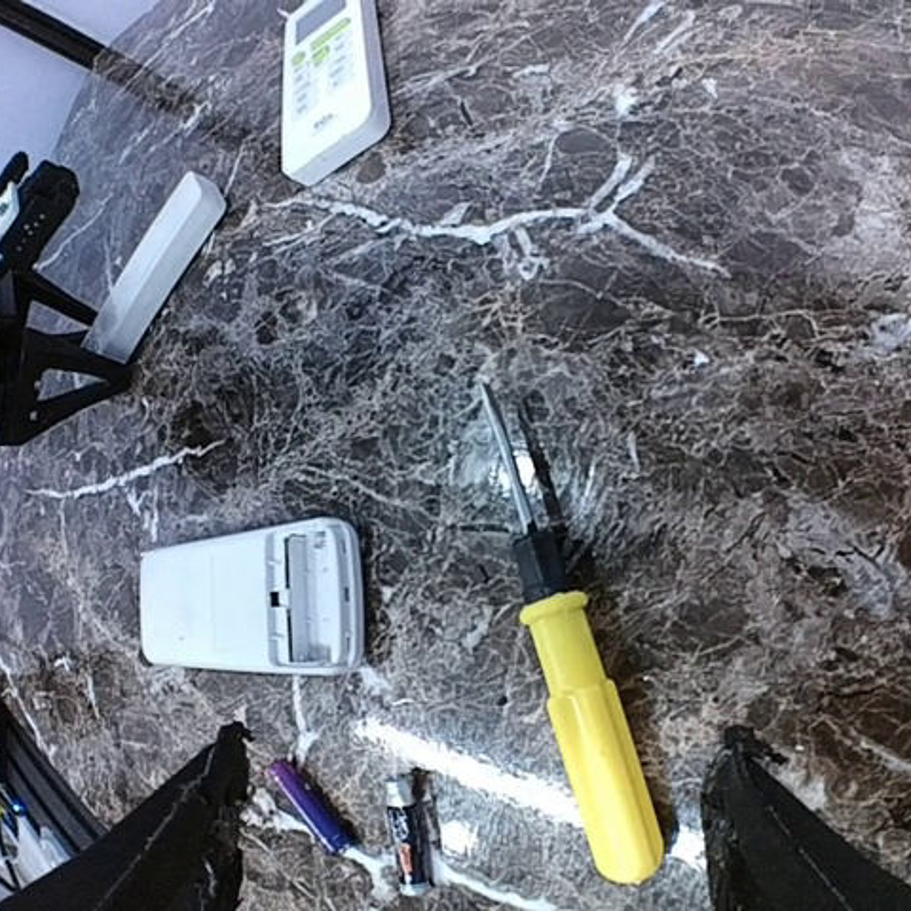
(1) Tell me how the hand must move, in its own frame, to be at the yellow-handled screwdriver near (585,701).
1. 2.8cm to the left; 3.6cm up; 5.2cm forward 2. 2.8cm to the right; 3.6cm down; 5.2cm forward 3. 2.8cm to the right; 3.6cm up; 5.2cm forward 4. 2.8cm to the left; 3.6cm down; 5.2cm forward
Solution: 2
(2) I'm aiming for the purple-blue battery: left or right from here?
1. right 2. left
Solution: 2
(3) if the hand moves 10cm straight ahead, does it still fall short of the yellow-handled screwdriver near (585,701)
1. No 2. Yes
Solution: 1
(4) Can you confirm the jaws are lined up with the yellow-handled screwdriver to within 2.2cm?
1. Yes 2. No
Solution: 2
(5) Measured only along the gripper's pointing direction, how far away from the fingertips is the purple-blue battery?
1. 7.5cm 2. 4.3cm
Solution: 1
